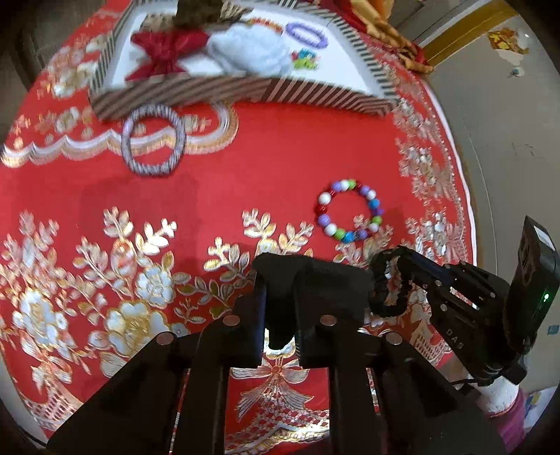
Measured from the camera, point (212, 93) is 143 millimeters away.
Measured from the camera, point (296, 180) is 174 millimeters away.
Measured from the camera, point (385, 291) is 180 millimeters away.
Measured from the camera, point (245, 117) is 167 millimeters away.
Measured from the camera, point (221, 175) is 152 millimeters away.
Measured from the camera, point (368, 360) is 64 millimeters away.
